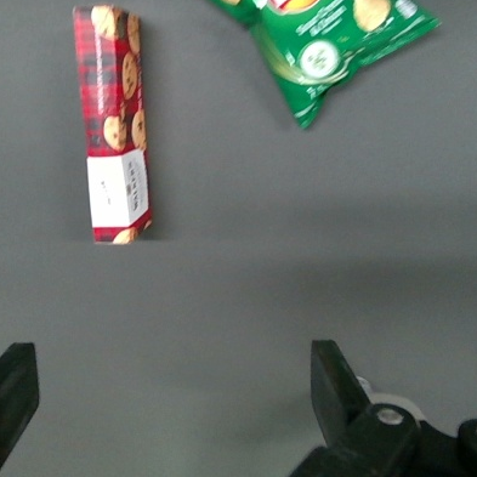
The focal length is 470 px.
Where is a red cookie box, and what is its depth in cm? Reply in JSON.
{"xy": [106, 28], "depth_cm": 44.5}
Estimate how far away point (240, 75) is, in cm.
52.4
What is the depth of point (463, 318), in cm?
55.3
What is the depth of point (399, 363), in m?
0.572
